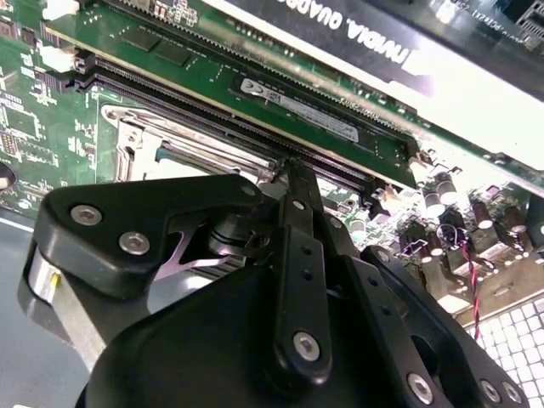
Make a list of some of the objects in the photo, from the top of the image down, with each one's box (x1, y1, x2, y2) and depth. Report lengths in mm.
green motherboard: [0, 0, 544, 252]; 129 mm
green RAM module: [47, 5, 416, 189]; 118 mm
black memory slot: [93, 59, 373, 191]; 148 mm
cylindrical capacitor: [435, 173, 458, 206]; 156 mm
cylindrical capacitor: [423, 190, 445, 218]; 162 mm
cylindrical capacitor: [472, 201, 493, 230]; 160 mm
cylindrical capacitor: [504, 207, 527, 234]; 161 mm
cylindrical capacitor: [349, 219, 366, 242]; 185 mm
cylindrical capacitor: [427, 231, 444, 257]; 180 mm
cylindrical capacitor: [418, 245, 433, 264]; 186 mm
white metal mesh grille: [478, 298, 544, 408]; 156 mm

